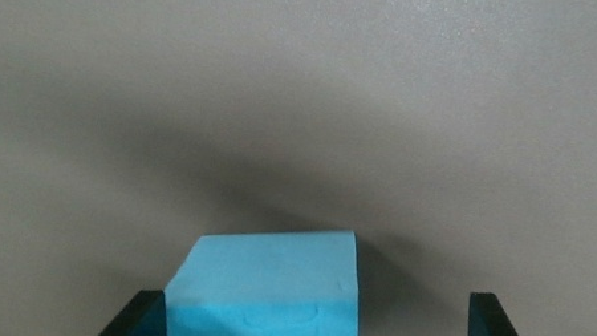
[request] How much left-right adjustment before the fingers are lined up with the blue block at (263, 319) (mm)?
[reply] 14 mm left
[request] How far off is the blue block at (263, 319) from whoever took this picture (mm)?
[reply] About 143 mm
